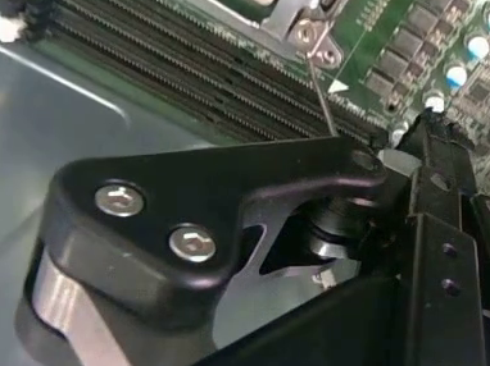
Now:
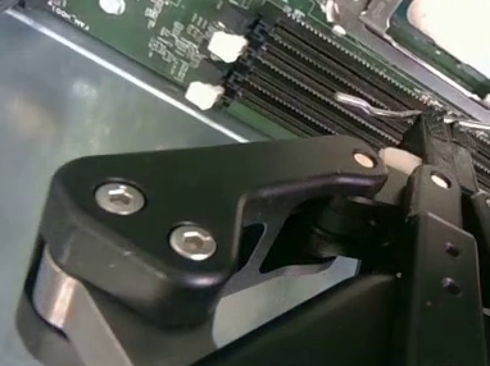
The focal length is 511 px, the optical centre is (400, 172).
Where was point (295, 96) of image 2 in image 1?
[100, 33]
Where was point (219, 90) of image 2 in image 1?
[19, 24]
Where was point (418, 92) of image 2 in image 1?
[212, 26]
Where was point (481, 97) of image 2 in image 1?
[259, 24]
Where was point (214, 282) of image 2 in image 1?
on the gripper
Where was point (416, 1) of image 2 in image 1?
out of view
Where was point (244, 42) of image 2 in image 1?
out of view
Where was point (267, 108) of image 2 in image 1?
[78, 46]
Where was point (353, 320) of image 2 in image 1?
on the gripper
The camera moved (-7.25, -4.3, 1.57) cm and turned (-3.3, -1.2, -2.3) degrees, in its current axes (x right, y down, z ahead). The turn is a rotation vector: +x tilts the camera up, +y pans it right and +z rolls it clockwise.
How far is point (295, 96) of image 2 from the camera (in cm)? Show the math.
Match in image 1: (100, 33)
Lens distortion: small
Corrected for the turn = (100, 33) rotated by (3.3, 1.2, 2.3) degrees = (115, -9)
Shift in x = 115 - 295 = -180 px
Pixels from centre = 115 - 400 = -285 px
Depth = (focal length * move right - pixels from centre * move ahead) / shift = (511 * (-7.25) - (-285) * 1.57) / (-180) = (-3704.75 - (-447.45)) / (-180) = -3257.3 / (-180) = 18.1 cm
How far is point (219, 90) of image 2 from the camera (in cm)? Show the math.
Match in image 1: (19, 24)
Lens distortion: too large to triangulate
Depth by eye ~ 16.7 cm
